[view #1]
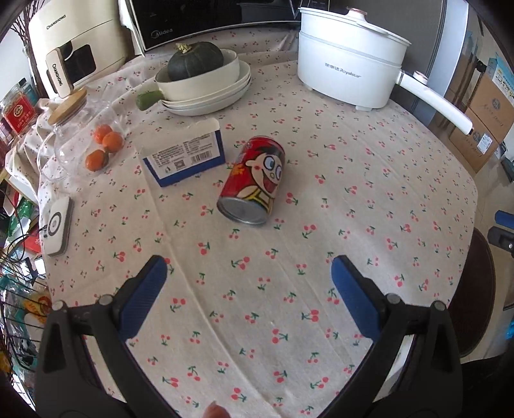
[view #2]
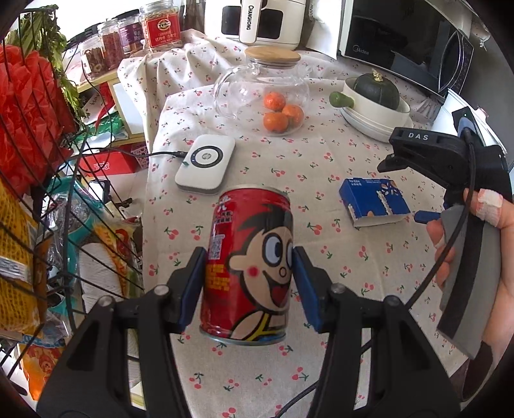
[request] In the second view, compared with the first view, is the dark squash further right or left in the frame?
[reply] Right
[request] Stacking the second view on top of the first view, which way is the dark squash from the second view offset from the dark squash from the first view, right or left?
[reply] Right
